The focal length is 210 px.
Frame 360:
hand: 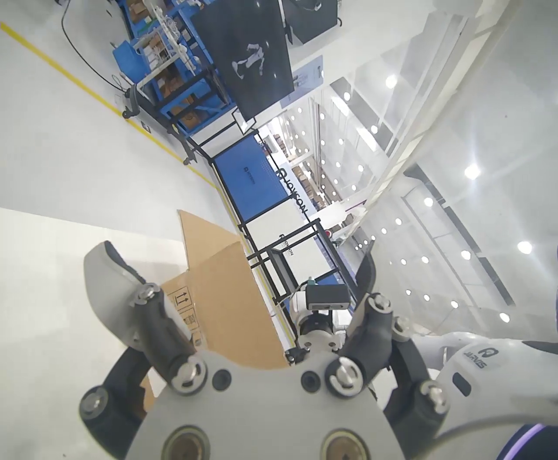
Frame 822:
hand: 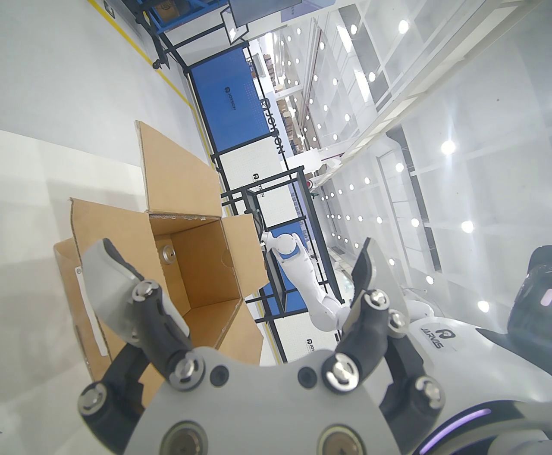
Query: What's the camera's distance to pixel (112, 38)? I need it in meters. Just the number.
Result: 1.68
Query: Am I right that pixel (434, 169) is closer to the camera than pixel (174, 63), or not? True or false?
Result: False
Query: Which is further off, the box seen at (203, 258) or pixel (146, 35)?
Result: pixel (146, 35)
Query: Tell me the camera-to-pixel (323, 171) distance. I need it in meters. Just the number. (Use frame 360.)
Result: 6.52
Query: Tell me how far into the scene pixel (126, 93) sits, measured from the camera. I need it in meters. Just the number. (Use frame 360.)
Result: 2.37
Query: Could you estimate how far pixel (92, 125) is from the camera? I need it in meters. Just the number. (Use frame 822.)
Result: 1.24
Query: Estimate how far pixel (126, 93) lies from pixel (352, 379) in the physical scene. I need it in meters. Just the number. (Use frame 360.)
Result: 3.35
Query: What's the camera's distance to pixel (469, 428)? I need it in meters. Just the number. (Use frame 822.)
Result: 0.27
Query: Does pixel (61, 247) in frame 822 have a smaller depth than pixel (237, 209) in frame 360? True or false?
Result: True
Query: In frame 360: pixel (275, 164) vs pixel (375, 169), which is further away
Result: pixel (375, 169)
